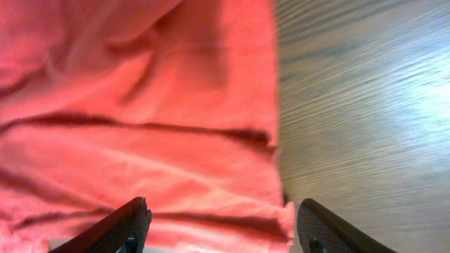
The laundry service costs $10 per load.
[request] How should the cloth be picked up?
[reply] Pinch a fold and lift gently
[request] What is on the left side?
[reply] A wrinkled red cloth
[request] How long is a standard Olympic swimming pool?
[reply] 50 metres
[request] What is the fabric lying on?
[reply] A grey-brown wooden surface
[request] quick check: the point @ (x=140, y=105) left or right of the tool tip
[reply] From what I can see, left.
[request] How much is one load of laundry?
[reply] One load of laundry costs $10.
